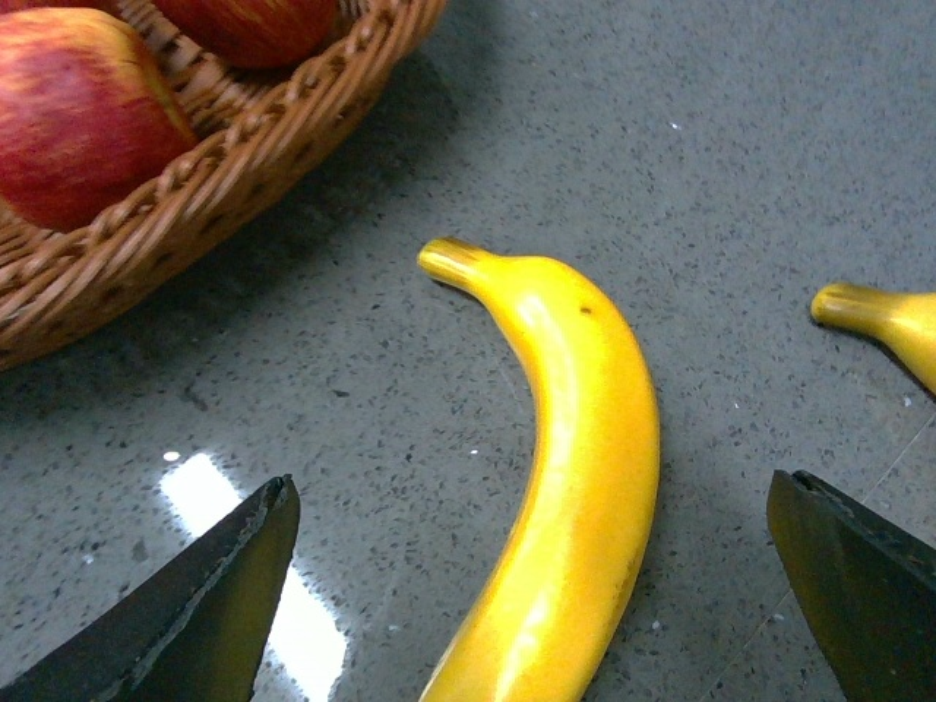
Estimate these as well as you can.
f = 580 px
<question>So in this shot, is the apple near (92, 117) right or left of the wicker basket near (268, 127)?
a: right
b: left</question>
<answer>b: left</answer>
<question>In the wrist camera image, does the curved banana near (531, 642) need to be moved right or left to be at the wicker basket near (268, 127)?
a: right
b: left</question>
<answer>b: left</answer>
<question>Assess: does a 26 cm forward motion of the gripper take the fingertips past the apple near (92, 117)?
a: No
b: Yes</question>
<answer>b: Yes</answer>
